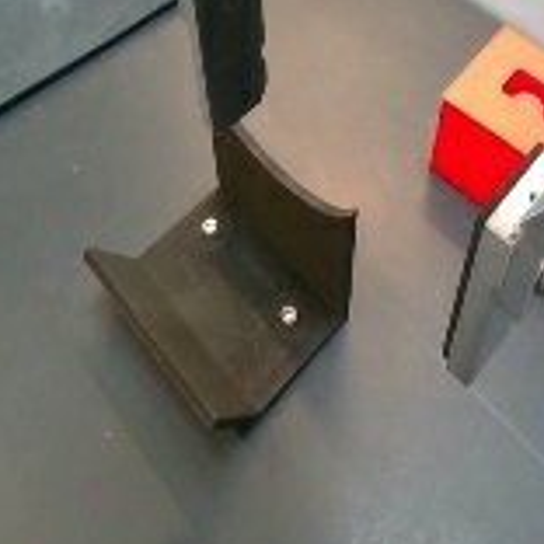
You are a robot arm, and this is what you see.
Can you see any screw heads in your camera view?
Yes, screw heads are visible.
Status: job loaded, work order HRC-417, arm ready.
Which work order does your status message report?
HRC-417
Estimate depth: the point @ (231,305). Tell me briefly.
340 millimetres, roughly.
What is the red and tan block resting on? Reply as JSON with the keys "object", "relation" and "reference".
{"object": "red and tan block", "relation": "on", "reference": "grey surface"}
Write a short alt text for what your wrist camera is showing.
A dark angled holder fastened to a grey surface, with part of a red and tan block at the right edge.
